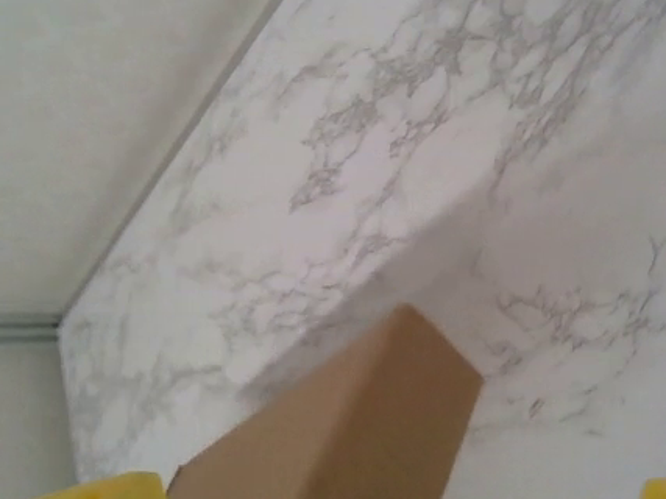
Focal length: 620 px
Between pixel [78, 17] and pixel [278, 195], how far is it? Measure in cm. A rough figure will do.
22 centimetres.
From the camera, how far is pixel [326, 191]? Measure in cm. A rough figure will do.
47 centimetres.
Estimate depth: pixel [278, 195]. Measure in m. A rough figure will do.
0.52 metres.
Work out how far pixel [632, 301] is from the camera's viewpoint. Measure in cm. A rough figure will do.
28 centimetres.
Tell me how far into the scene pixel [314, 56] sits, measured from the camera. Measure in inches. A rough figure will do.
19 inches.
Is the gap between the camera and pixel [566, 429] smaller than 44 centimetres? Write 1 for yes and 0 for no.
1
